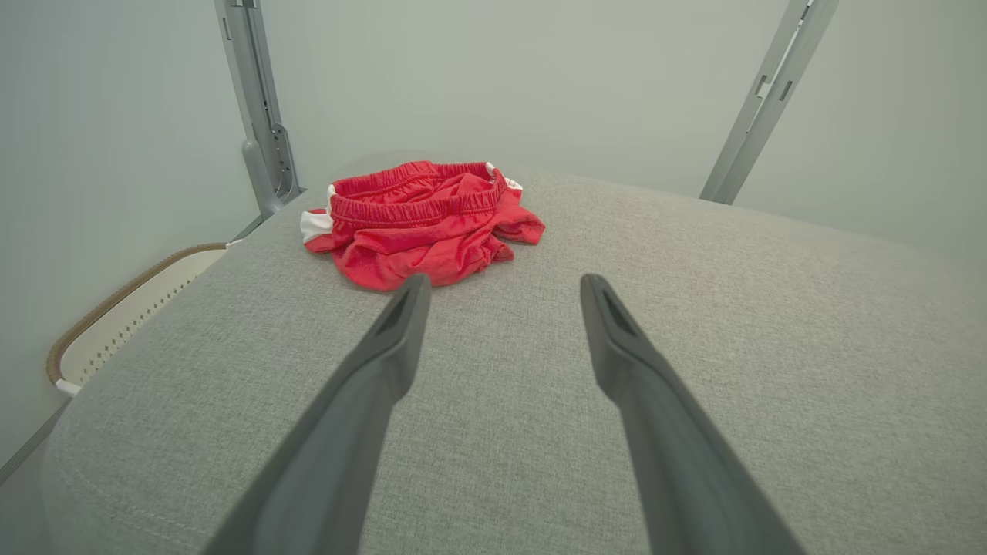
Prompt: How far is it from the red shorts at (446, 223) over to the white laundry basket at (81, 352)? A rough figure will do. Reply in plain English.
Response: Straight-line distance, the red shorts at (446, 223) to the white laundry basket at (81, 352): 540 mm.

